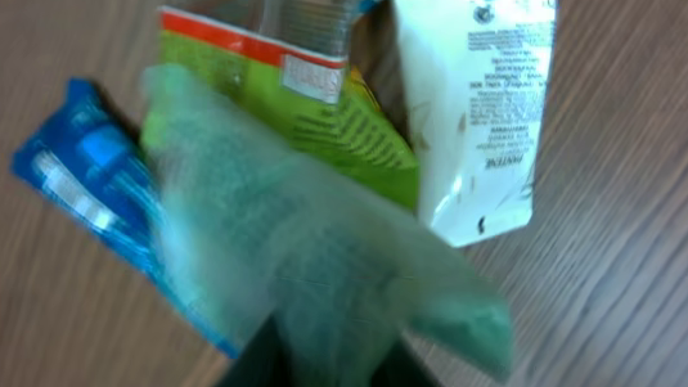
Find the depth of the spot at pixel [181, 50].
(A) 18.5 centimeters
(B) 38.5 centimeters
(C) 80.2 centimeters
(A)
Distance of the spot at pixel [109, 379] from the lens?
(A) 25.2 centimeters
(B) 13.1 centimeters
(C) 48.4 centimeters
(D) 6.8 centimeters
(A)
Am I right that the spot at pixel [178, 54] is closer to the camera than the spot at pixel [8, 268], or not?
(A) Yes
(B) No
(A)
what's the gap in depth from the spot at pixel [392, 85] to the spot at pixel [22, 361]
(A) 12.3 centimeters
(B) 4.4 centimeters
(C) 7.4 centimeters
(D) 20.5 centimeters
(B)
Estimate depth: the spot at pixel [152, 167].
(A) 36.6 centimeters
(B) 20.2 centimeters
(B)
